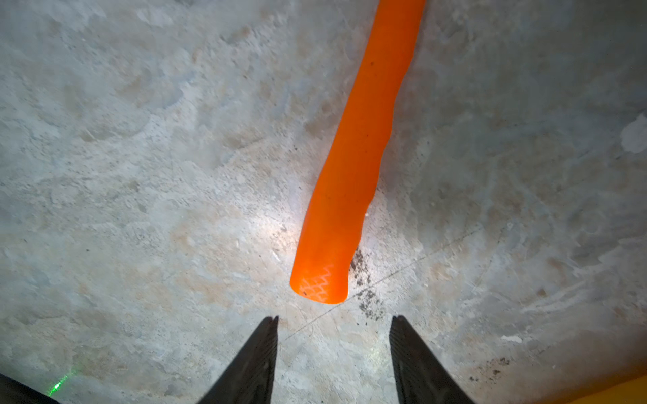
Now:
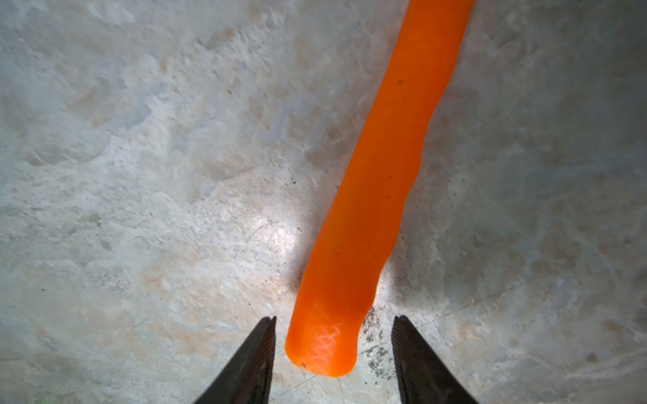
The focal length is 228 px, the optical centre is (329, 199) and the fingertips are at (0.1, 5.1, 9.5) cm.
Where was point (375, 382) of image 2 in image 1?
[366, 323]
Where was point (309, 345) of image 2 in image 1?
[309, 277]
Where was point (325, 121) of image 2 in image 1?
[319, 98]
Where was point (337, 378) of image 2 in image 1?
[333, 319]
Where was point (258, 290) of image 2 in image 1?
[267, 243]
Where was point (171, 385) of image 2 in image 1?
[192, 334]
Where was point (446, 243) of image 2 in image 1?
[417, 195]
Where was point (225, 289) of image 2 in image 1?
[240, 243]
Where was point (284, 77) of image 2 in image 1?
[287, 64]
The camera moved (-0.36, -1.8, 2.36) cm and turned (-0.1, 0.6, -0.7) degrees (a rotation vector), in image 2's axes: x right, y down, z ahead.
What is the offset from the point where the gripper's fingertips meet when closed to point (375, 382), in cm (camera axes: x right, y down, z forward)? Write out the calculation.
Match in image 1: (366, 323)
Lens distortion: small
Without the rotation = (366, 323) rotated by (0.1, -0.6, 0.7) degrees = (362, 323)
Shift in y = 323 - 382 = -59 px
Pixels from centre = 323 - 199 = 124 px
Depth = (focal length · move down - pixels from centre · move ahead) / shift = (228 · (-1.8) - 124 · 2.36) / (-59) = (-410.4 - 292.64) / (-59) = -703.04 / (-59) = 11.9 cm
Right of the camera ≈ 2.4 cm
Down from the camera ≈ 9.0 cm
Offset = (right, down, depth) - fingertips = (2.4, 9.0, 11.9) - (0.1, 5.1, 9.5) = (2.3, 3.9, 2.4) cm
Between the fingers? no
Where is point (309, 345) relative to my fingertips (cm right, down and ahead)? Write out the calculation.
Match in image 1: (309, 277)
Lens distortion: small
Without the rotation = (309, 277) rotated by (0.1, -0.6, 0.7) degrees = (306, 276)
Shift in y = 276 - 345 = -69 px
Pixels from centre = 276 - 199 = 77 px
Depth = (focal length · move down - pixels from centre · move ahead) / shift = (228 · (-1.8) - 77 · 2.36) / (-69) = (-410.4 - 181.72) / (-69) = -592.12 / (-69) = 8.6 cm
Right of the camera ≈ -0.8 cm
Down from the camera ≈ 5.1 cm
Offset = (right, down, depth) - fingertips = (-0.8, 5.1, 8.6) - (0.1, 5.1, 9.5) = (-0.9, 0.0, -0.9) cm
Between the fingers? yes
